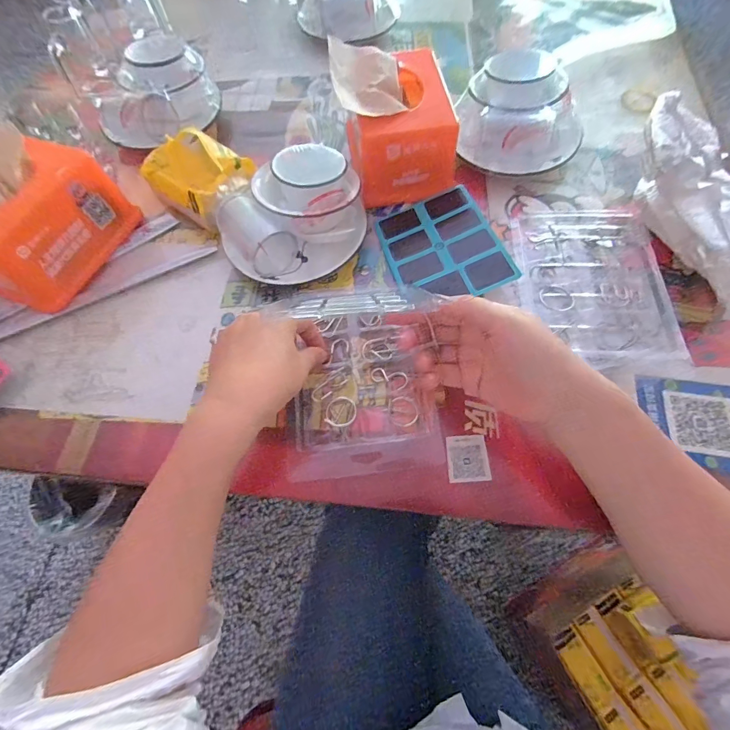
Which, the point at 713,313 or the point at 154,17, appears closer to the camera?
the point at 713,313

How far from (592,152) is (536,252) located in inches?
7.84

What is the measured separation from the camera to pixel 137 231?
1.475 feet

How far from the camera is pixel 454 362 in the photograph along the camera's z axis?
32.1 centimetres

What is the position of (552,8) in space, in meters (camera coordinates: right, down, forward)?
(0.297, -0.566, 0.596)

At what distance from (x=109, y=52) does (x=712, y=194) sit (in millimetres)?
784

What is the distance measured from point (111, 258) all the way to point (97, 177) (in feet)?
0.277

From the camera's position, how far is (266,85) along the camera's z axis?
554 mm

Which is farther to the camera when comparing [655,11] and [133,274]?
[655,11]

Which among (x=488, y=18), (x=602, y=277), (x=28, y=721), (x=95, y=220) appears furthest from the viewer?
(x=488, y=18)

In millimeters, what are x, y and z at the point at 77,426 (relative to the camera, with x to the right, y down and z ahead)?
(-271, 58, 353)

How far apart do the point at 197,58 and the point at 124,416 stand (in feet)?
1.547

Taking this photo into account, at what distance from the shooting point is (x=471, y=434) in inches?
13.25

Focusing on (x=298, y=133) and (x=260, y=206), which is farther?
(x=298, y=133)

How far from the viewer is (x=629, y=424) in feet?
0.840

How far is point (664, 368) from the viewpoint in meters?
0.353

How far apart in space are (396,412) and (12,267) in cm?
38.6

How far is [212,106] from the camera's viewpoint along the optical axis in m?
0.509

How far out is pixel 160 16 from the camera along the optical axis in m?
0.565

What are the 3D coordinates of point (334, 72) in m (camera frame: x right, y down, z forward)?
(-0.031, -0.307, 0.394)

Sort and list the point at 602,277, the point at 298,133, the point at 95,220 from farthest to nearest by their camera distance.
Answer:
the point at 298,133 → the point at 95,220 → the point at 602,277

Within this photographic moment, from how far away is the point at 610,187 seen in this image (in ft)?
1.448
